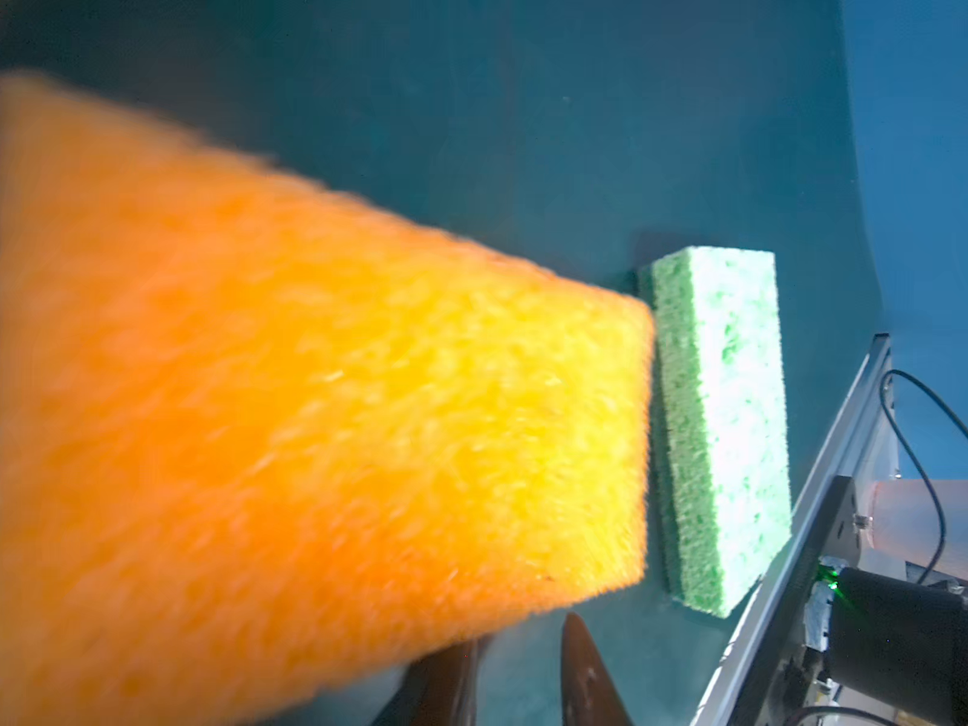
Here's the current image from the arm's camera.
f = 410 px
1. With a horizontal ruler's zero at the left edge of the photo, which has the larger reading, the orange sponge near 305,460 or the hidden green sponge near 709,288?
the hidden green sponge
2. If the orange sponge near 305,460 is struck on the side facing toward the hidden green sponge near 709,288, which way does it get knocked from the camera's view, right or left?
left
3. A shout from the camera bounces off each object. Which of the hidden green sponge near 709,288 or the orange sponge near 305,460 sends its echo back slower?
the hidden green sponge
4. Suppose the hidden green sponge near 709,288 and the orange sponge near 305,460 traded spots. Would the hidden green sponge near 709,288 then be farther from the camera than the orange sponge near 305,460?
no
